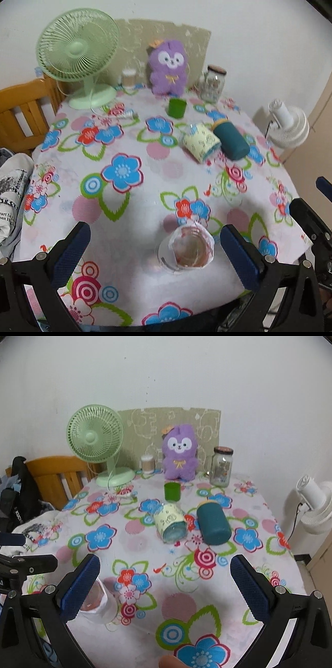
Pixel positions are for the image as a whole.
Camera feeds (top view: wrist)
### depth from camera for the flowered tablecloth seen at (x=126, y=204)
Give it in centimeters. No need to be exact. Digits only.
27

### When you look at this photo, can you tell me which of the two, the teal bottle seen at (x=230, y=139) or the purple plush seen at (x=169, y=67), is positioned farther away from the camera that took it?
purple plush

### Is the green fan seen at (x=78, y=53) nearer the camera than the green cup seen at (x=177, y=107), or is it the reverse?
green fan

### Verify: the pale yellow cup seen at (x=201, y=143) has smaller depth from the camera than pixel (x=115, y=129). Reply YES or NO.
YES

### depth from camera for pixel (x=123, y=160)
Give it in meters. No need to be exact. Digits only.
0.33

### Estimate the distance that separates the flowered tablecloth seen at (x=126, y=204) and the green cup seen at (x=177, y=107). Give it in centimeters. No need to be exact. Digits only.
29

